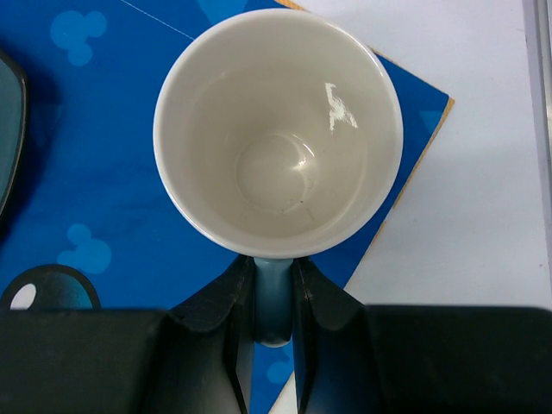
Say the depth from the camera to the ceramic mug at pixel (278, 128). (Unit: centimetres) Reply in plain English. The camera depth at the ceramic mug at pixel (278, 128) is 15.7 cm.
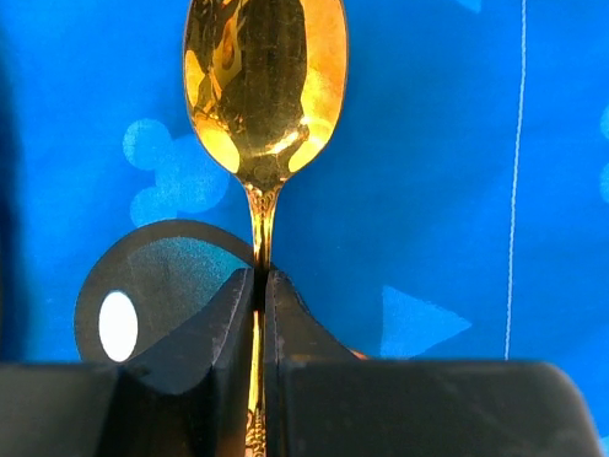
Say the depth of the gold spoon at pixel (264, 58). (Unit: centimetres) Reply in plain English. The camera depth at the gold spoon at pixel (264, 58) is 10.0 cm.
